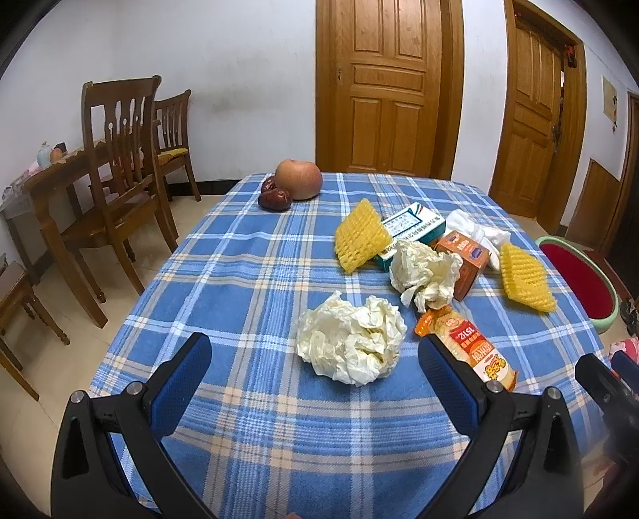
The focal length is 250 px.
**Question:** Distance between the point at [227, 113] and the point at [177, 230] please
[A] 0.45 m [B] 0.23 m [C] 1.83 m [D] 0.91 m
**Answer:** [D] 0.91 m

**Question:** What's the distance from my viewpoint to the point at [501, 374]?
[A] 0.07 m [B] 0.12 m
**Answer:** [B] 0.12 m

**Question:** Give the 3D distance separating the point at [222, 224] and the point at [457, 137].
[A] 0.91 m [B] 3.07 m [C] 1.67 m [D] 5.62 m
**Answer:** [C] 1.67 m

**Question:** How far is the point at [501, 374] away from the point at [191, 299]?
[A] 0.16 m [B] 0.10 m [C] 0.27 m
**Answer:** [C] 0.27 m

